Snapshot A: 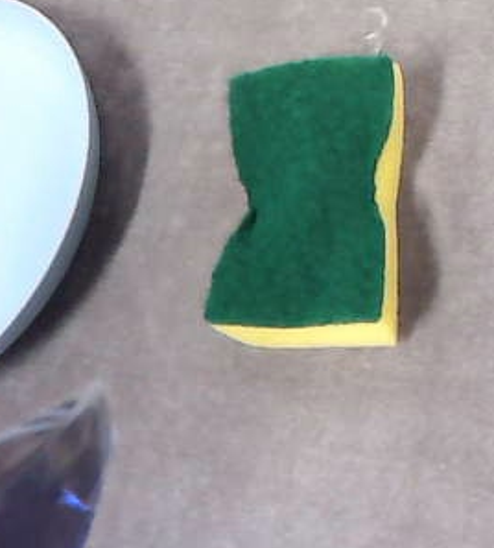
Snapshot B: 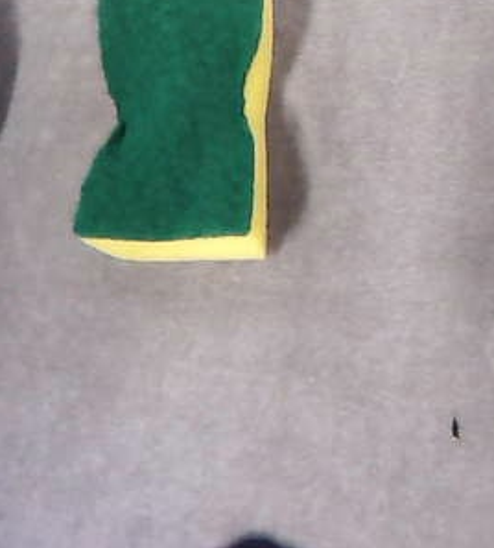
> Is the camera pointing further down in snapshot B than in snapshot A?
Yes
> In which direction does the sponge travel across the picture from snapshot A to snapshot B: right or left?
Left
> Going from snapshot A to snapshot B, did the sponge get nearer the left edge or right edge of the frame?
Left edge
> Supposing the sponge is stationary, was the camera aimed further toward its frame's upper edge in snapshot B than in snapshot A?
No
